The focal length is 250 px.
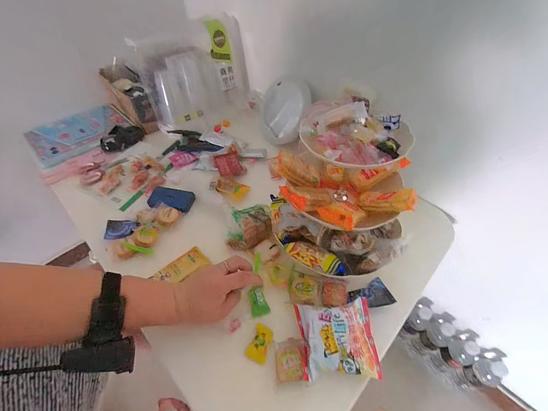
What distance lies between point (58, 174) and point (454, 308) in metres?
1.116

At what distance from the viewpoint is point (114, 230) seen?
0.505 m

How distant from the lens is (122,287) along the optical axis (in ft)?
1.112

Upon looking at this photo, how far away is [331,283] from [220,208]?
10.28 inches

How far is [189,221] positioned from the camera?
1.708 ft

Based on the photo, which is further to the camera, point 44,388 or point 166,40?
point 166,40

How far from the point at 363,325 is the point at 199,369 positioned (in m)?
0.249

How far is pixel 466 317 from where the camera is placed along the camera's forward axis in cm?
70.9

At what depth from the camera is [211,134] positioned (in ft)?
2.308

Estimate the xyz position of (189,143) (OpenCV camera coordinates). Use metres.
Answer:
(-0.231, -0.170, 0.689)

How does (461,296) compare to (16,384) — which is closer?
(16,384)

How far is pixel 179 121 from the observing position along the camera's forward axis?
0.704m

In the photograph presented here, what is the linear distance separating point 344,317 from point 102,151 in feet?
2.312

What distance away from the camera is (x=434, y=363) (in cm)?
78.0

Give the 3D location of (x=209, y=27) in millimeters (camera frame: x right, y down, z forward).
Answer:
(-172, -474, 675)

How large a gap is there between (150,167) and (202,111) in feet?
0.709

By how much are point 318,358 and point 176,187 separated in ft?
1.469

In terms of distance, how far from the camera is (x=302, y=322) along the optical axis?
1.268 ft

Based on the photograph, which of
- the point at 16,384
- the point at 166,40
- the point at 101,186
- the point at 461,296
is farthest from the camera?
the point at 461,296

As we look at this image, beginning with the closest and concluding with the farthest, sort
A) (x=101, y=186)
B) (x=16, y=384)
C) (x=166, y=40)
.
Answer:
(x=16, y=384) → (x=101, y=186) → (x=166, y=40)

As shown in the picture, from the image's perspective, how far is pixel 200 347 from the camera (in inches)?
15.06

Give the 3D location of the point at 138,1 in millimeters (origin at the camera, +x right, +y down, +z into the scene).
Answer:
(-288, -433, 538)
